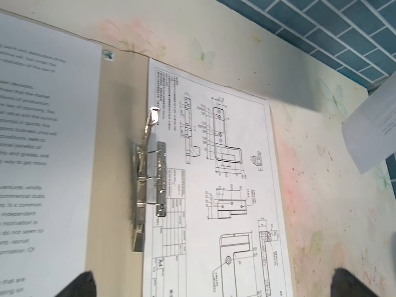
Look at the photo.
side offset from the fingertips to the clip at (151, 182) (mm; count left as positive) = 63
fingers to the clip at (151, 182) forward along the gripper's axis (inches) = 5.8
